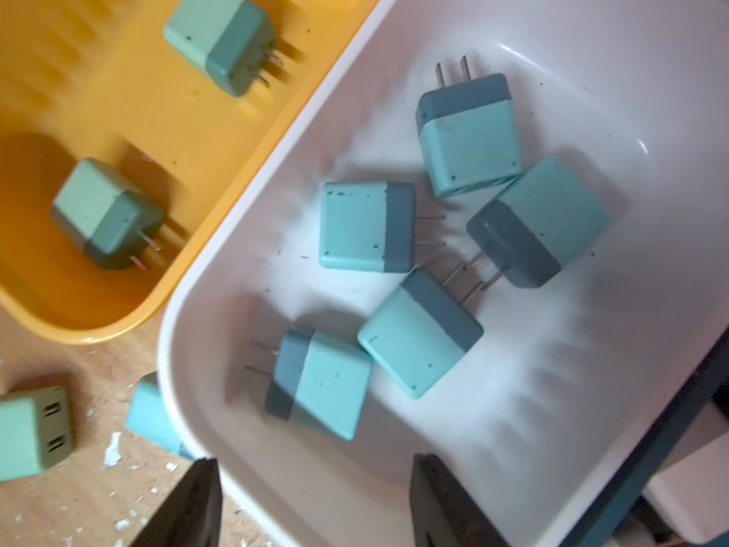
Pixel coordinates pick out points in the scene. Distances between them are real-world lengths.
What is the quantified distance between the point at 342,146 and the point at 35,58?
0.599 feet

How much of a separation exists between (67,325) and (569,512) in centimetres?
20.5

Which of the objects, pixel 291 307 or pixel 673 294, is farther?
pixel 291 307

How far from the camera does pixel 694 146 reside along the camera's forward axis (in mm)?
189

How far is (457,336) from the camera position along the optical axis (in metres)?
0.181

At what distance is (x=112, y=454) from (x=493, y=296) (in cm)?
23.3

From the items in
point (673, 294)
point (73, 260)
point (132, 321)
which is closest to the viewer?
point (132, 321)

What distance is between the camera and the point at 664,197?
200 mm

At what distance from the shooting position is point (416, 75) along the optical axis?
210 mm

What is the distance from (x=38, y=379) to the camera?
0.688ft

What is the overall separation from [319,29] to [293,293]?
0.467 feet

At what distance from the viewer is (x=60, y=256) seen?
184 mm

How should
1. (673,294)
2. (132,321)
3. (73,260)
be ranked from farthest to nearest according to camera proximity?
(73,260), (673,294), (132,321)

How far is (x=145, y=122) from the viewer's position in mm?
212

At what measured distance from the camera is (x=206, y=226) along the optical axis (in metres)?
0.146

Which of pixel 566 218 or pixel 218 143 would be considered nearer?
pixel 566 218

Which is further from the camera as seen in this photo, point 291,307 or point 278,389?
point 291,307

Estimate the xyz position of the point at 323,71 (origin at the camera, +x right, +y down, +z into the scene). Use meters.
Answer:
(-0.017, -0.076, 0.148)

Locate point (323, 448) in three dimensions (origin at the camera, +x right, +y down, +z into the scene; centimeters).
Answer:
(-2.4, 8.8, 20.6)

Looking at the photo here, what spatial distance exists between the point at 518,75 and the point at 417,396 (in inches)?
6.42

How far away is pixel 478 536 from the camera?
7.3 centimetres

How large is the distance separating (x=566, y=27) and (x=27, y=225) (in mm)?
288

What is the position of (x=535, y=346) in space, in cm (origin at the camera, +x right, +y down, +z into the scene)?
(8.4, 3.4, 20.6)
